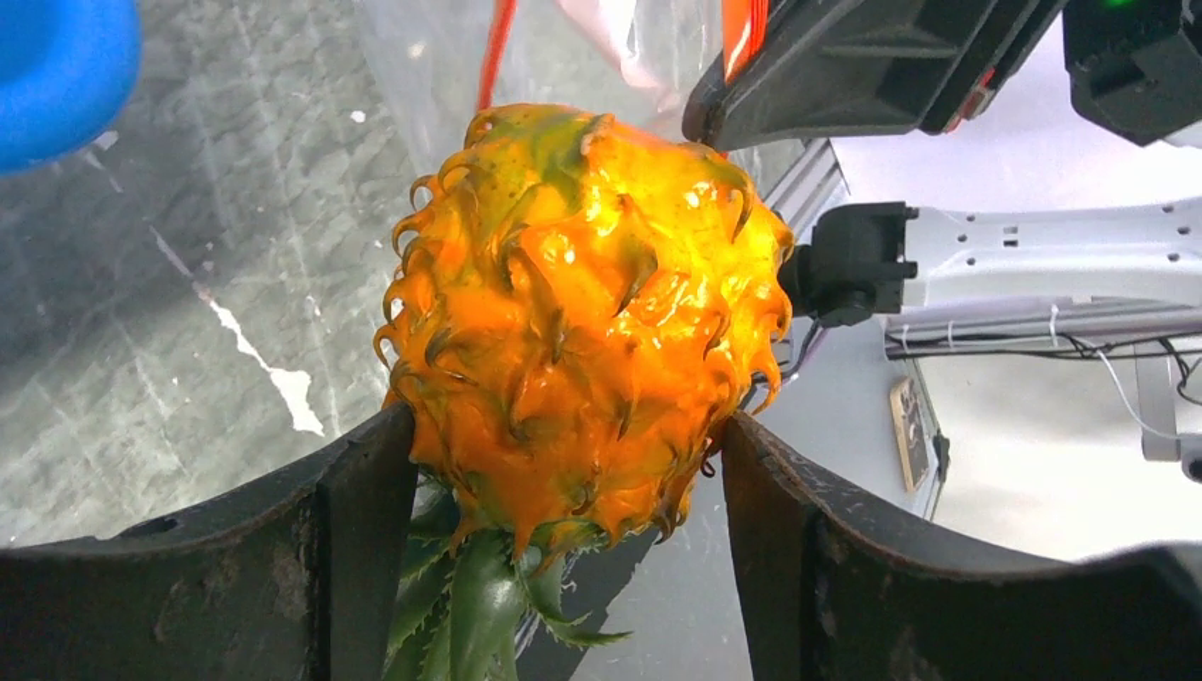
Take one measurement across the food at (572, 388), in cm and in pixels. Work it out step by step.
Real span: about 10.6 cm
Edges: (535, 610), (618, 122)
Span in pixels = sqrt((618 - 535)^2 + (610 - 122)^2) = 495 px
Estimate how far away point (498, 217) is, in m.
0.12
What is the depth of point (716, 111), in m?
0.15
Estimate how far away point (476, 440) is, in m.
0.12
